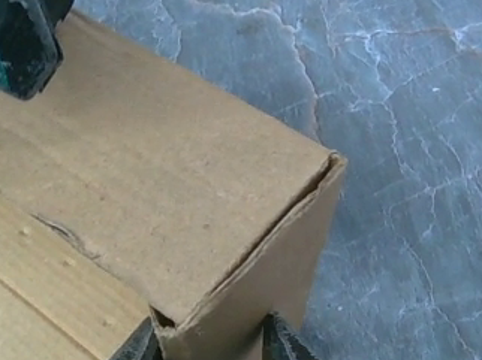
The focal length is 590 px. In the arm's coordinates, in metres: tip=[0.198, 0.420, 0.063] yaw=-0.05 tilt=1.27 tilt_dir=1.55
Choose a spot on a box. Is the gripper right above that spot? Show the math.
Box: at (183, 188)
Where the gripper would land: (213, 332)
Offset right in the image ~ -0.001 m
Offset up in the image ~ 0.018 m
Image right, in the arm's axes = (cos(yaw), sin(yaw)) = (cos(-0.05), sin(-0.05)) = (0.999, -0.050)
Image up, in the arm's axes = (-sin(yaw), cos(yaw)) = (0.050, 0.999)
Move = offset right * image right + offset up * image up = -0.001 * (0.999, -0.050) + 0.018 * (0.050, 0.999) = (0.000, 0.018) m
Target = tip + move = (0.198, 0.420) + (0.000, 0.018) = (0.198, 0.438) m
Distance to move = sqrt(0.000**2 + 0.018**2) = 0.018 m
Lined up (within 0.02 m)? 0.018 < 0.02, so yes
